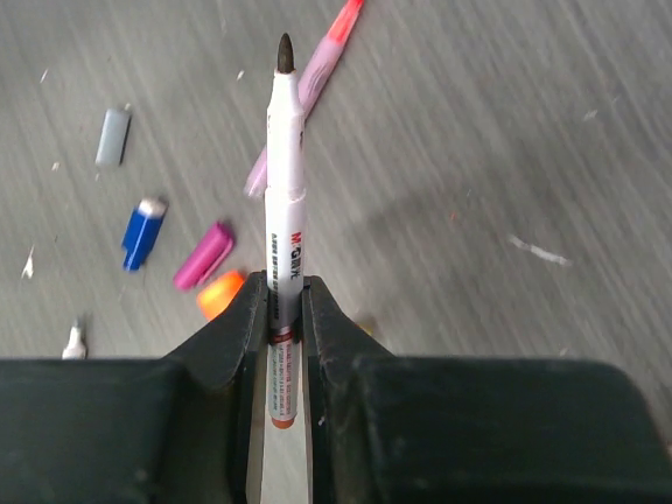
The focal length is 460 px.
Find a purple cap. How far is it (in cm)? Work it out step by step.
Location: (217, 244)
Edge pixels: (183, 289), (228, 229)
Apparent size = sqrt((228 - 183)^2 + (289 - 229)^2) = 75 px
True size ≈ 4.0 cm
Depth = focal length * true size / apparent size = 460 * 4.0 / 75 = 24.5 cm
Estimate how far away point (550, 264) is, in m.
0.184
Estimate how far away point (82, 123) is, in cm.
27.1
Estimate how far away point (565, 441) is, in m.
0.030
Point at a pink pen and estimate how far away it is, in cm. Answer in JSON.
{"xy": [328, 51], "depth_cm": 20.4}
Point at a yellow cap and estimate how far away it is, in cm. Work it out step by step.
Location: (217, 296)
Edge pixels: (201, 310), (242, 277)
Apparent size = sqrt((242 - 201)^2 + (310 - 277)^2) = 53 px
True size ≈ 2.7 cm
Depth = focal length * true size / apparent size = 460 * 2.7 / 53 = 23.4 cm
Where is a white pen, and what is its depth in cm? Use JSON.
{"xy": [287, 191], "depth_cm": 10.7}
